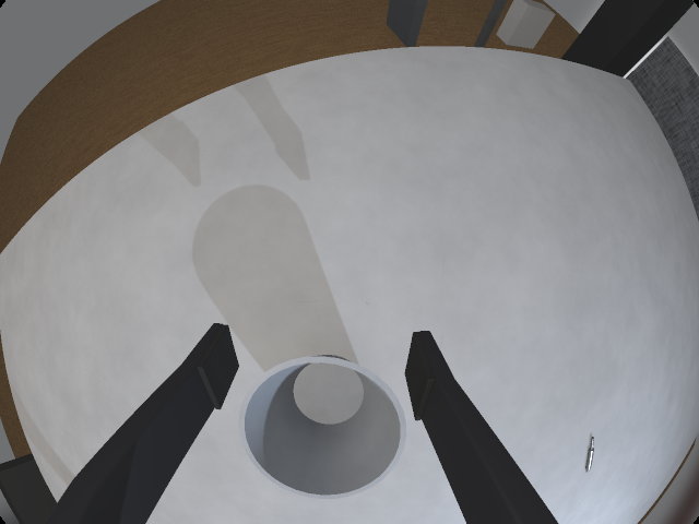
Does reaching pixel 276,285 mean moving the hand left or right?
left
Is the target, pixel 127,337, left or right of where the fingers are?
left
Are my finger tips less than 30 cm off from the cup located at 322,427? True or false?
True
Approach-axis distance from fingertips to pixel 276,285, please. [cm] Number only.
9
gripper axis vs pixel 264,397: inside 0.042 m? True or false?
False
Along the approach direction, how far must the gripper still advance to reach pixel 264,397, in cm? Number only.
1
